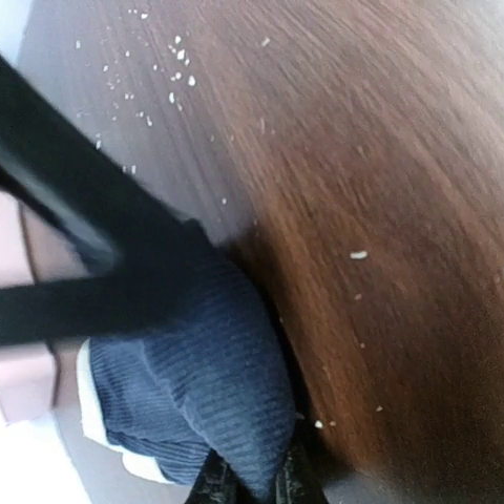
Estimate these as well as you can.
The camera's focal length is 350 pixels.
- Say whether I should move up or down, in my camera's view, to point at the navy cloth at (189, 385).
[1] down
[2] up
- 2
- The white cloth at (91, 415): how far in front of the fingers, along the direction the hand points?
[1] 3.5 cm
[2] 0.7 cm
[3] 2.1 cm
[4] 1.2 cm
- 1
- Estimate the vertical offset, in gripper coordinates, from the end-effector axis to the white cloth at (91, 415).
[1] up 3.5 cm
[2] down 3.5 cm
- 2
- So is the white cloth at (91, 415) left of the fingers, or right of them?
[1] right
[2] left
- 2
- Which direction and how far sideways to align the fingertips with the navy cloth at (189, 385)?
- left 1.5 cm
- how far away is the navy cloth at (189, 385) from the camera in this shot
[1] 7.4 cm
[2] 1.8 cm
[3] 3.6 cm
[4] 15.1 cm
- 1
